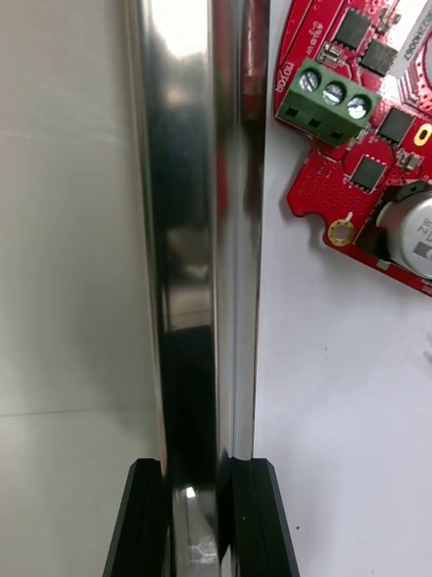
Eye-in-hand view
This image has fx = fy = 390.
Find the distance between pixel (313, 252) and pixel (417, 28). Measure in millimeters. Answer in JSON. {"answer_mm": 53}
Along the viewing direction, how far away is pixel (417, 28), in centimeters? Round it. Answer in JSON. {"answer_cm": 8}
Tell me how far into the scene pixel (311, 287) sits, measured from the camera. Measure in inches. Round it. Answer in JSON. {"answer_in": 4}
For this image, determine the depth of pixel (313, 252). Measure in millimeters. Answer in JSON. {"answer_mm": 101}
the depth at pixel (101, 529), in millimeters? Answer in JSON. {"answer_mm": 126}
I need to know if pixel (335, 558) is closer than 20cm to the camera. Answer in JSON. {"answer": true}
